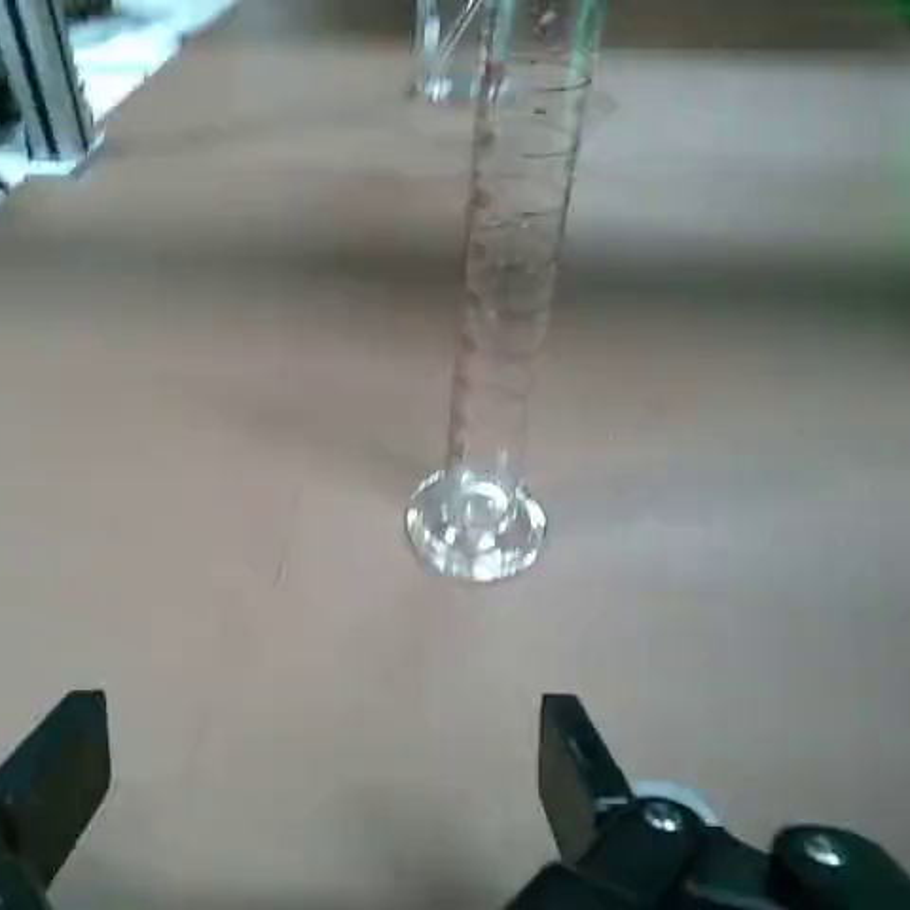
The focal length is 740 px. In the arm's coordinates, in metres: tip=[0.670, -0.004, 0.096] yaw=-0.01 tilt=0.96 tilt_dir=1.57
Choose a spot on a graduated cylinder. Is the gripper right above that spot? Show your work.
Graduated cylinder: at (514, 266)
Spot straight below the gripper: (350, 868)
Error right in the image ~ 0.053 m
Error up in the image ~ 0.128 m
Image right, in the arm's axes = (cos(yaw), sin(yaw)) = (cos(-0.01), sin(-0.01)) = (1.000, -0.010)
Image up, in the arm's axes = (-sin(yaw), cos(yaw)) = (0.010, 1.000)
Move = error right * image right + error up * image up = 0.053 * (1.000, -0.010) + 0.128 * (0.010, 1.000) = (0.054, 0.127) m
Goal = tip + move = (0.670, -0.004) + (0.054, 0.127) = (0.724, 0.123) m
Length of the move = sqrt(0.054**2 + 0.127**2) = 0.138 m
Lined up (within 0.02 m)? 0.138 >= 0.02, so no
